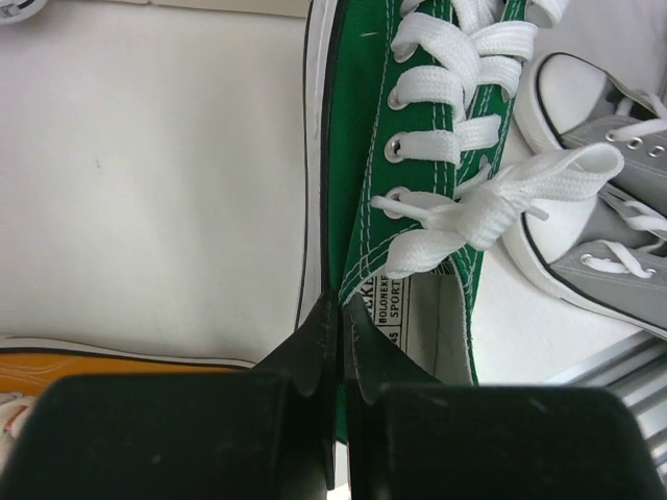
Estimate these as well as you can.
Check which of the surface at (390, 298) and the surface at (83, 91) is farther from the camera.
The surface at (83, 91).
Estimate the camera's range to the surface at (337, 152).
About 14.3 cm.
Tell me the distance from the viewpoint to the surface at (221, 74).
About 30.1 cm.
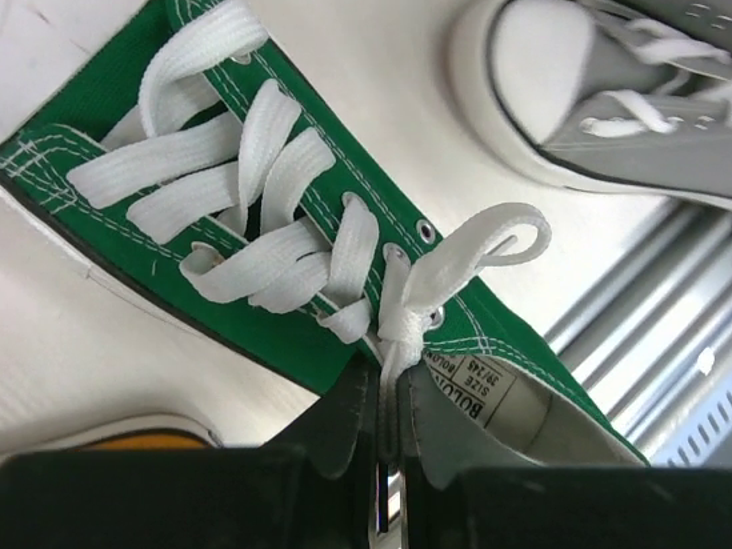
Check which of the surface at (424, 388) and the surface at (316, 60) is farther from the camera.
The surface at (316, 60).
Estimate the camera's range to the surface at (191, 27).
About 12.3 cm.
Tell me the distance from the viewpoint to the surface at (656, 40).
About 24.5 cm.
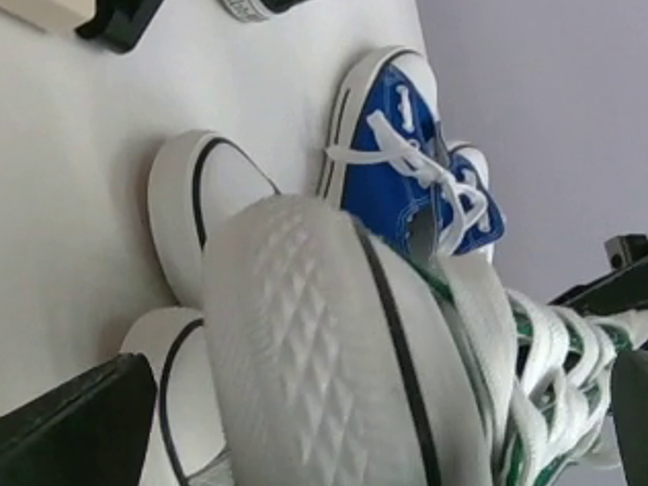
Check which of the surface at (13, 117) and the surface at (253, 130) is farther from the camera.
The surface at (253, 130).
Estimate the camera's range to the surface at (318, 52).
About 58.3 cm.
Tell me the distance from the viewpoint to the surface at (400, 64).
About 62.1 cm.
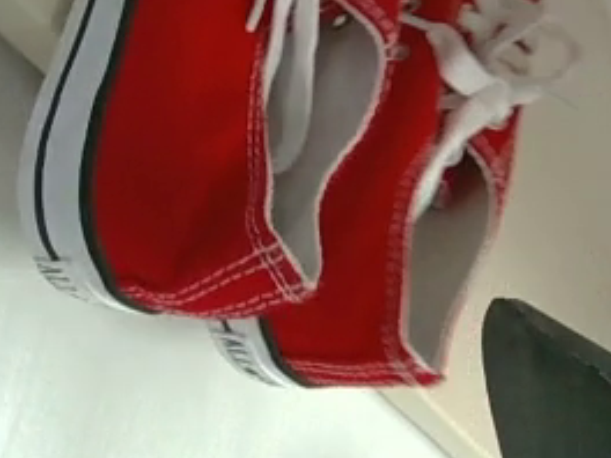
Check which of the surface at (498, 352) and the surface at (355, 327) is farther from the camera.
The surface at (355, 327).
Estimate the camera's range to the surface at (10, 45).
About 26.2 cm.
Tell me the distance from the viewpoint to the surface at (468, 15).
About 30.1 cm.
